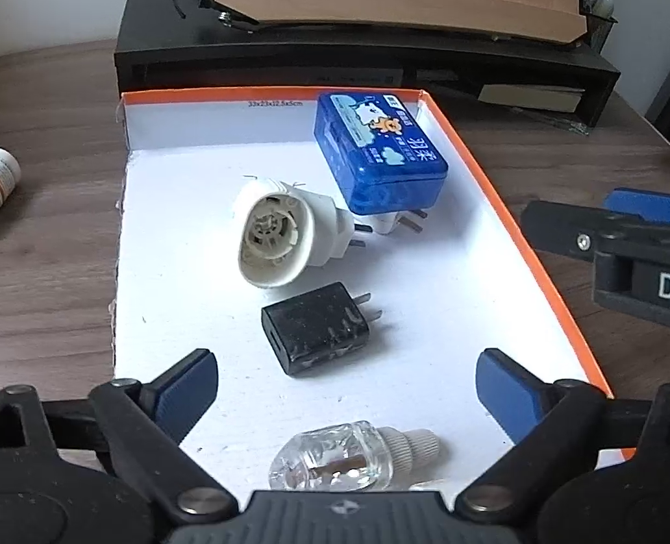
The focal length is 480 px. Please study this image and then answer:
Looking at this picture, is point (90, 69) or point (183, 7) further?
point (90, 69)

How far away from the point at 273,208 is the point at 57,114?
0.26 metres

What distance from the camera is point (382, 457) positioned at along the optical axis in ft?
0.61

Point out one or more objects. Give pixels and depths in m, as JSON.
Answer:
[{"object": "black charger", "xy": [319, 328], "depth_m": 0.240}, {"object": "white cap", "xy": [418, 448], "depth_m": 0.215}, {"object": "blue case", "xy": [380, 153], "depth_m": 0.272}]

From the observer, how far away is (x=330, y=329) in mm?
240

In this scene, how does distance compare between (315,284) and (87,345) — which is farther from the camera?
(315,284)

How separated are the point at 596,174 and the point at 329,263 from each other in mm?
306

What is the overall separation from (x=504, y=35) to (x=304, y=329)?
0.34m

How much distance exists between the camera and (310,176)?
0.34 m

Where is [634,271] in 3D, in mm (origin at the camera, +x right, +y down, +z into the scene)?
(72, 1, 100)

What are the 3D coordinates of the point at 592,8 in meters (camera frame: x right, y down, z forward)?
(0.347, -0.352, 0.514)

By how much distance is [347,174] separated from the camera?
27.7cm

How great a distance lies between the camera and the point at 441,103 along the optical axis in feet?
1.47

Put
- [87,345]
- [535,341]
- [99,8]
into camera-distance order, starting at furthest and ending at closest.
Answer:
1. [99,8]
2. [535,341]
3. [87,345]

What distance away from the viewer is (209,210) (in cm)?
30.8

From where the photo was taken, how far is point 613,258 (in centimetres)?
10.6

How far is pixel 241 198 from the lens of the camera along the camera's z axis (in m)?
0.24

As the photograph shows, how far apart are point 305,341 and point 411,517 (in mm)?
178
